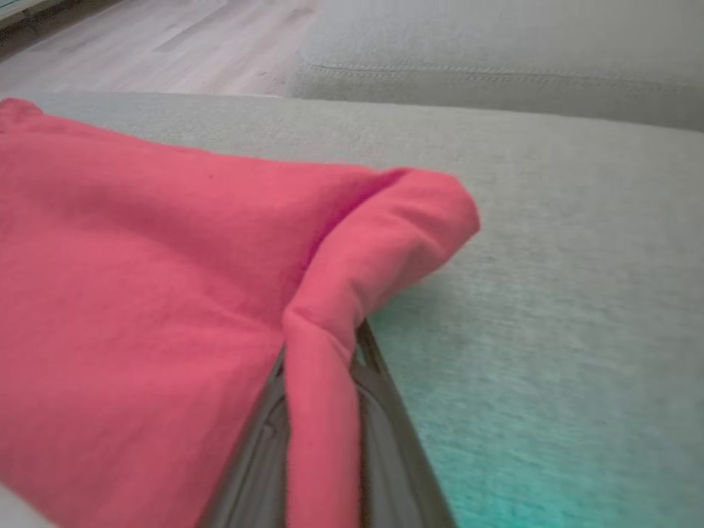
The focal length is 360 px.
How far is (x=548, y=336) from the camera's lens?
0.106m

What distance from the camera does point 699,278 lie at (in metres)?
0.121

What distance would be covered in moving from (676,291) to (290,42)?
155.4cm

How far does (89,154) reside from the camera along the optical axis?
12.3 cm

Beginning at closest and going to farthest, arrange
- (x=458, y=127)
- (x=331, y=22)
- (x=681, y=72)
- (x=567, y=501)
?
(x=567, y=501), (x=458, y=127), (x=681, y=72), (x=331, y=22)

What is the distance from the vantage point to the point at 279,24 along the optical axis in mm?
1545

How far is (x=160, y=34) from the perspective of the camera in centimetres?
160.0

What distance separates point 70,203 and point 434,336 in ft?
0.410

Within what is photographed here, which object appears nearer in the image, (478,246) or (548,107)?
(478,246)

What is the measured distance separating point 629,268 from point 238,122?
0.205 metres

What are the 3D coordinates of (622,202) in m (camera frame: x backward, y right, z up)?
(-0.149, 0.106, 0.024)

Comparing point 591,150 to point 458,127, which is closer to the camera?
point 591,150

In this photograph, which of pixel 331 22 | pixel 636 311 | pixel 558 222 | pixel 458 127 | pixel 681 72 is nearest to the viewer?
pixel 636 311

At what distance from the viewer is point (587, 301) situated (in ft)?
0.378

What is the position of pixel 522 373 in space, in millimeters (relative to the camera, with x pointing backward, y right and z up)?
(-99, 46, -30)

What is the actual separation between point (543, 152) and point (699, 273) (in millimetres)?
83

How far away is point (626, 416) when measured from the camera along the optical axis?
91 millimetres

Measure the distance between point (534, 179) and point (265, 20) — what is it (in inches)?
71.65

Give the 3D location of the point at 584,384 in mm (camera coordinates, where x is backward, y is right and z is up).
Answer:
(-97, 62, -32)

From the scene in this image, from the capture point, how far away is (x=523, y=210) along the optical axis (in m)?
0.147

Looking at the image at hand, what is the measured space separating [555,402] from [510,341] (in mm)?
19

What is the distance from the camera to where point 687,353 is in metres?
0.102
